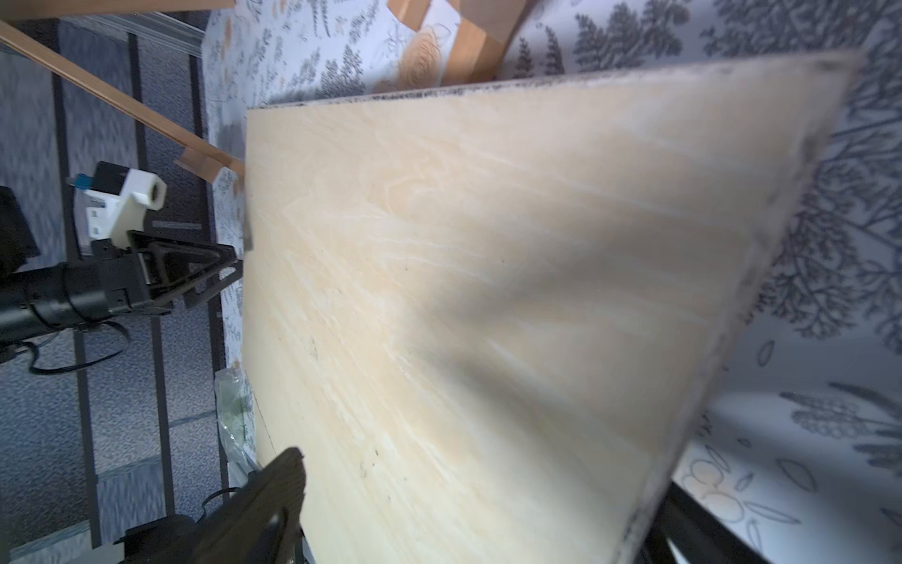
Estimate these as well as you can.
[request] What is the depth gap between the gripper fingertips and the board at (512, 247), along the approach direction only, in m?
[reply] around 0.024 m
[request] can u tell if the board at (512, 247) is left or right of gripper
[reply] right
